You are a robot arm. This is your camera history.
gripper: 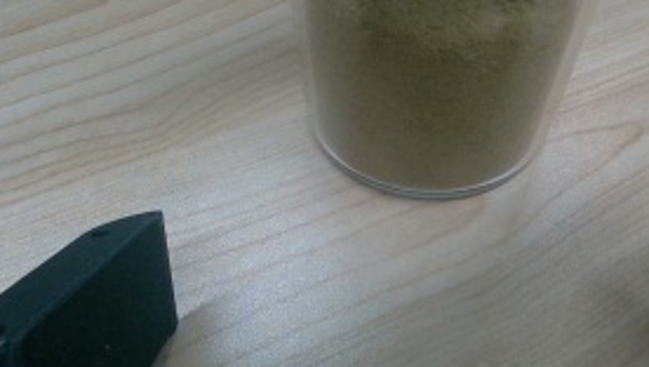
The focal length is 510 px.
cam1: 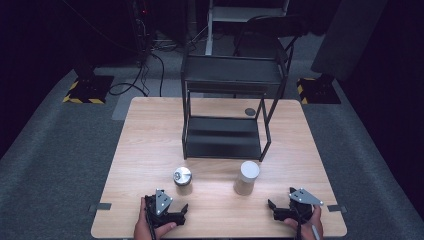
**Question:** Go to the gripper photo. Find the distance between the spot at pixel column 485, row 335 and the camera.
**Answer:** The depth is 3.2 inches.

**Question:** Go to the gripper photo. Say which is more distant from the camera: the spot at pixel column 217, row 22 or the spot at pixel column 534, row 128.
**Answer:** That's the spot at pixel column 217, row 22.

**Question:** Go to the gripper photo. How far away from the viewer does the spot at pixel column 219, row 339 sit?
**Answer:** Its depth is about 3.3 inches.

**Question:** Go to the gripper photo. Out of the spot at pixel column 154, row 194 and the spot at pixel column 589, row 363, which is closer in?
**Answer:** It looks like the spot at pixel column 589, row 363 is nearer.

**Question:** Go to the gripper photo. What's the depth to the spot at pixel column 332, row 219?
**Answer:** Depth: 3.7 inches.

